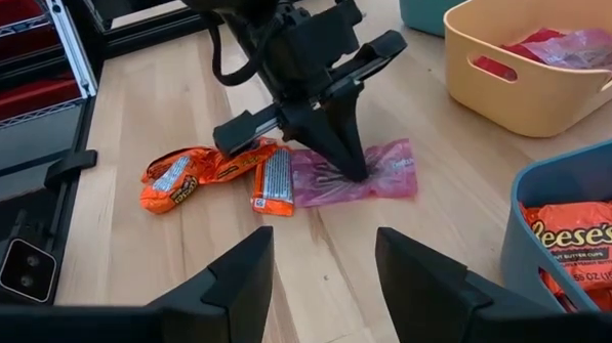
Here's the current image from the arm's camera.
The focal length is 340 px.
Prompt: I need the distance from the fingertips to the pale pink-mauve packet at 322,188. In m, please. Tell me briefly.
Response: 0.192 m away.

